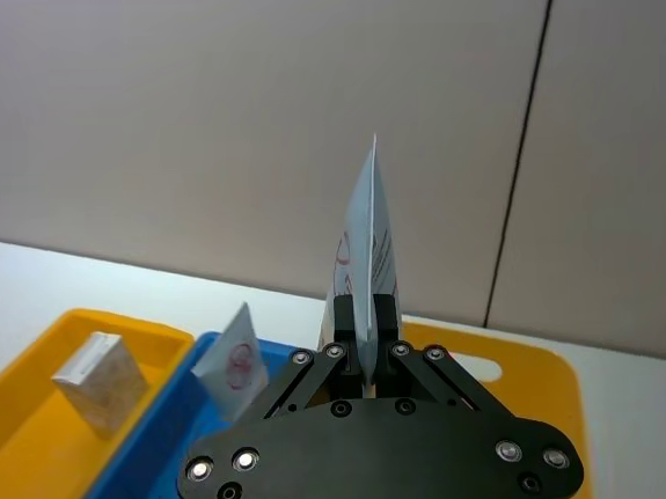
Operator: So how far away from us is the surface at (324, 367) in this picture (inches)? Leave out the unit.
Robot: 5.7
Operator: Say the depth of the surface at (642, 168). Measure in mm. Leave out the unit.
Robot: 391
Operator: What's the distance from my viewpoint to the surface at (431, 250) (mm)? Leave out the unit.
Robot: 529
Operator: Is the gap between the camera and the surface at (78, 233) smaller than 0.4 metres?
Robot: no
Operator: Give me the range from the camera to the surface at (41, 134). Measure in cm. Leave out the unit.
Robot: 61.7
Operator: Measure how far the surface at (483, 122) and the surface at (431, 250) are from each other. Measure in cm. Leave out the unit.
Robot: 16.8
